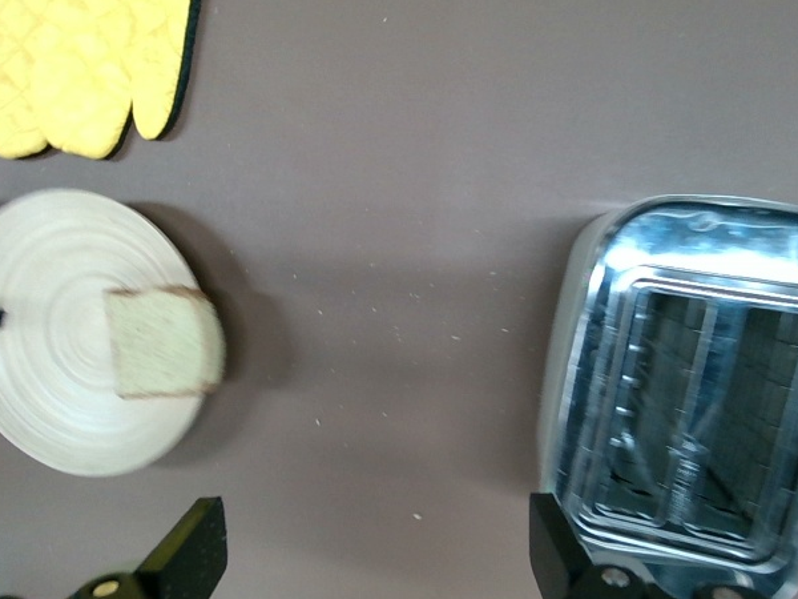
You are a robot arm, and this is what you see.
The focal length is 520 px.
Operator: right shift needed to reach the bread?
1) No
2) Yes
Robot: 1
Operator: The bread: how far in front of the fingers, along the direction the hand points?
1) 368 mm
2) 665 mm
Robot: 1
